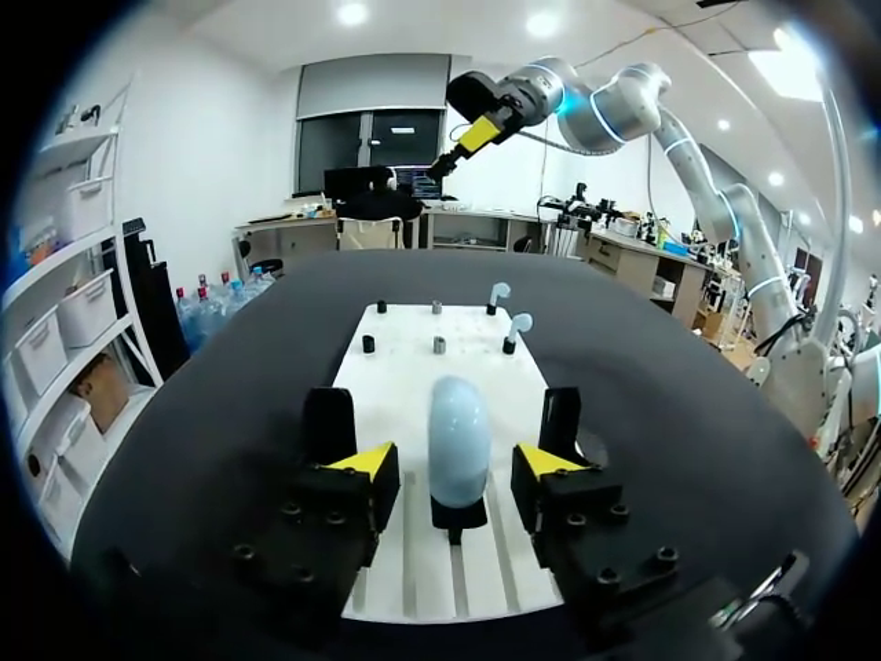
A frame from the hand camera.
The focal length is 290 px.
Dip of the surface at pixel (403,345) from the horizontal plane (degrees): 1
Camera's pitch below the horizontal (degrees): 27
